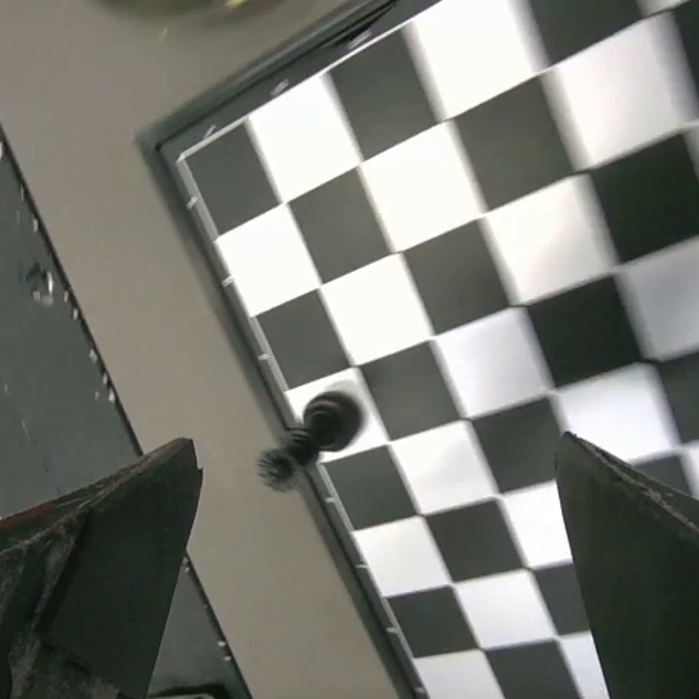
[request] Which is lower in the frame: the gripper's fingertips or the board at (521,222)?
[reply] The gripper's fingertips.
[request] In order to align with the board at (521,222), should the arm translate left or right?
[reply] Right.
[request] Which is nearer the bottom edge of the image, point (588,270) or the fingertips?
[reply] The fingertips.
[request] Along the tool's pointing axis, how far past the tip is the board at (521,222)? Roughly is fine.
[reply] 10 cm.
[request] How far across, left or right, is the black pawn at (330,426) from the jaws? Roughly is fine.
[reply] 2 cm to the left.
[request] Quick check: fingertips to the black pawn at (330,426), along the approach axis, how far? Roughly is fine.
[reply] 6 cm.
